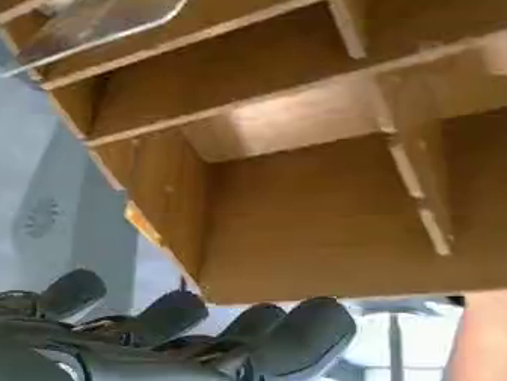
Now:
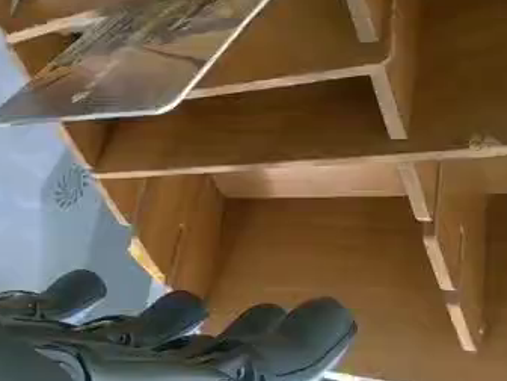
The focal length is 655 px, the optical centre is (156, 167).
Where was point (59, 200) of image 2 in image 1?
[31, 232]
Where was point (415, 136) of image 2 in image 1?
[372, 55]
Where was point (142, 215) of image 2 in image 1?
[134, 178]
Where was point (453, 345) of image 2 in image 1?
[428, 252]
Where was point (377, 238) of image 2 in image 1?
[350, 175]
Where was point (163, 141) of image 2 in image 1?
[147, 100]
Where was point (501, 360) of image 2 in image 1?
[473, 259]
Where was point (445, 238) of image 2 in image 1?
[410, 147]
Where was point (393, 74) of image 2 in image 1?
out of view
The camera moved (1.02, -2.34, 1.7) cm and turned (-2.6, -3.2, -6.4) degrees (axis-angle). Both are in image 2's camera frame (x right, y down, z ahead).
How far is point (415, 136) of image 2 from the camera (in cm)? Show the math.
Same point in image 1: (372, 55)
Lens distortion: small
With the camera's turn undone = (372, 55) rotated by (2.6, 3.2, 6.4) degrees = (429, 49)
Parallax in y = 49 − 136 = -87 px
Pixels from centre = 49 − 167 = -118 px
Depth = (focal length × move down − pixels from centre × move ahead) ÷ parallax = (655 × (-2.34) − (-118) × 1.7) ÷ (-87) = (-1532.7 − (-200.6)) ÷ (-87) = -1332.1 ÷ (-87) = 15.3 cm
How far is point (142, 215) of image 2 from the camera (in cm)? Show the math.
Same point in image 1: (134, 178)
Lens distortion: small
With the camera's turn undone = (134, 178) rotated by (2.6, 3.2, 6.4) degrees = (171, 148)
Parallax in y = 148 − 215 = -67 px
Pixels from centre = 148 − 167 = -19 px
Depth = (focal length × move down − pixels from centre × move ahead) ÷ parallax = (655 × (-2.34) − (-19) × 1.7) ÷ (-67) = (-1532.7 − (-32.3)) ÷ (-67) = -1500.4 ÷ (-67) = 22.4 cm
